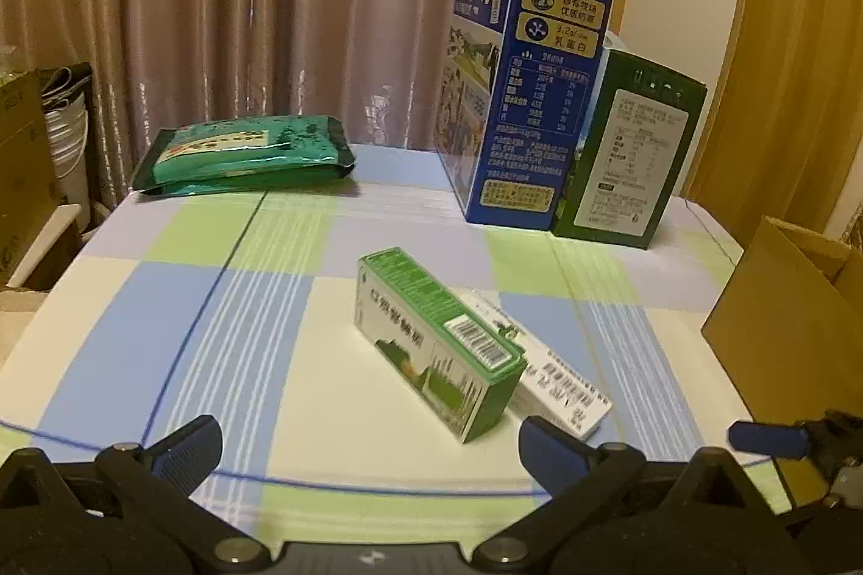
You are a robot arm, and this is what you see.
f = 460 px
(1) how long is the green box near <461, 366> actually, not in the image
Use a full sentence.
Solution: Lengthwise, the green box near <461, 366> comes in at around 121 millimeters.
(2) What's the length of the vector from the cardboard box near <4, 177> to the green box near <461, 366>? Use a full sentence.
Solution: The Euclidean distance from the cardboard box near <4, 177> to the green box near <461, 366> measures 1048 millimeters.
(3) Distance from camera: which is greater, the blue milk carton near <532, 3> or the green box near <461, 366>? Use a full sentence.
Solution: Looking at the blue milk carton near <532, 3> and the green box near <461, 366>, the one further back is the blue milk carton.
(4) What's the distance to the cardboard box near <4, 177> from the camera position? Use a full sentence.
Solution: From the viewpoint of this photo, the cardboard box near <4, 177> is 732 millimeters away.
